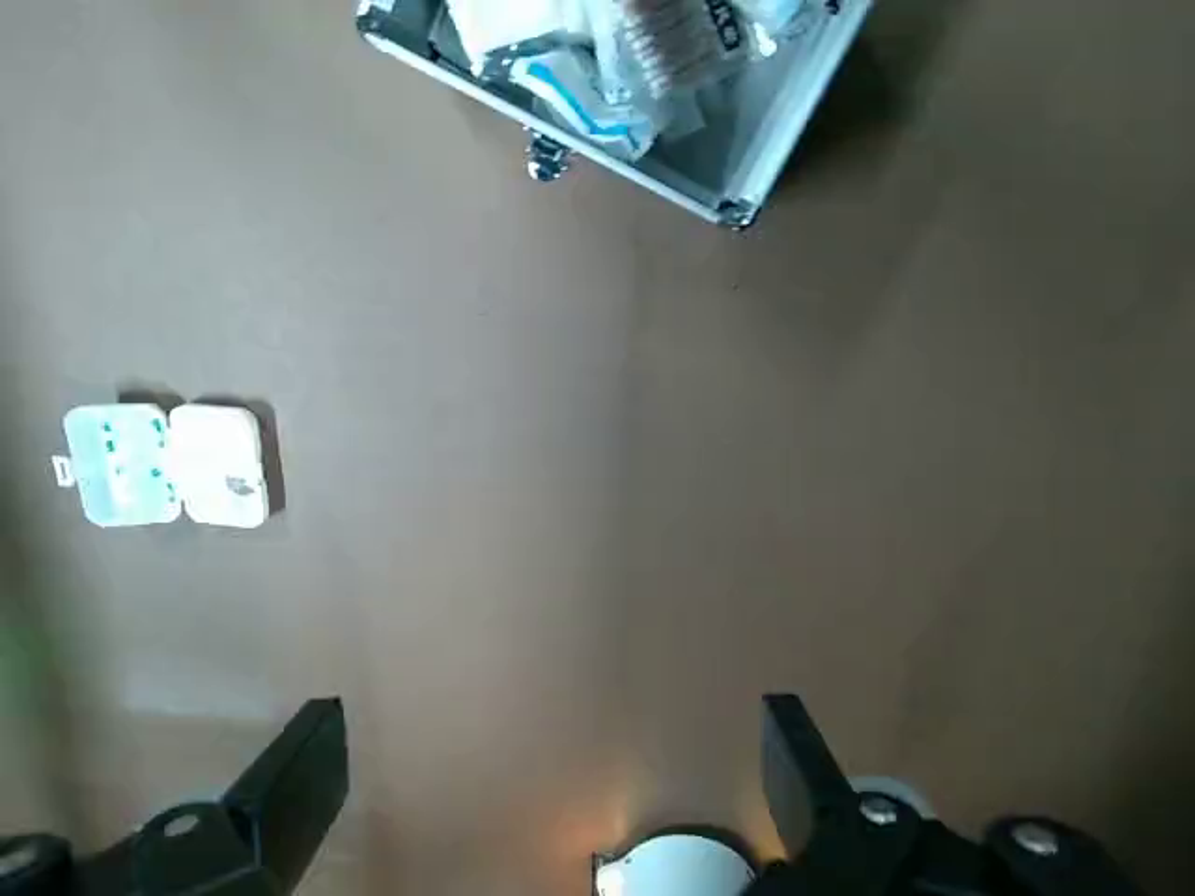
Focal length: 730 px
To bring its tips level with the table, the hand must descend 0.43 m.
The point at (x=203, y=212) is 0.00 m above the table.
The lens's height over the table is 0.56 m.
